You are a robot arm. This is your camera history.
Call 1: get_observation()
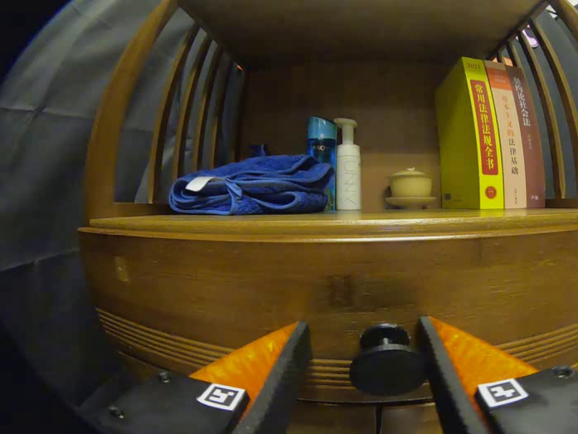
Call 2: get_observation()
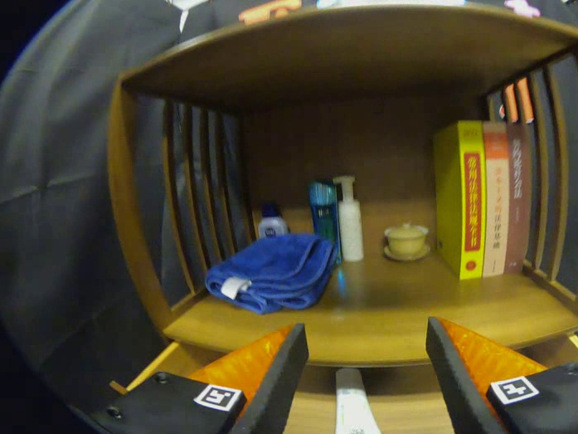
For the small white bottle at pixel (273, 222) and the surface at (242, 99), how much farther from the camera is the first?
4.3 inches.
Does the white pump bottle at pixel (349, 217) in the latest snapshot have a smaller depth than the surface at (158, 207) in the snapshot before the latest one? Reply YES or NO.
NO.
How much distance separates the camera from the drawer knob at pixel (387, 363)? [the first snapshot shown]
4.1 inches.
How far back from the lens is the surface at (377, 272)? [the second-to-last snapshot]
5.7 inches.
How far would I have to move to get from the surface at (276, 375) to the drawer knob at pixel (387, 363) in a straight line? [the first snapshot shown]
2.1 inches.
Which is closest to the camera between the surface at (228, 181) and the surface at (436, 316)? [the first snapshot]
The surface at (436, 316).
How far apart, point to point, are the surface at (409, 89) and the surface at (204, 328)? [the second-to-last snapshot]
22.5 inches.
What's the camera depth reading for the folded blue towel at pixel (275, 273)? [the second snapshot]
14.7 inches.
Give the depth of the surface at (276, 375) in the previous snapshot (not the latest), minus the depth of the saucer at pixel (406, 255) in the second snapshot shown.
-14.2 inches.
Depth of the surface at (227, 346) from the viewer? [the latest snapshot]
11.3 inches.
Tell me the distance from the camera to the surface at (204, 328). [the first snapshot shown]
6.8 inches.
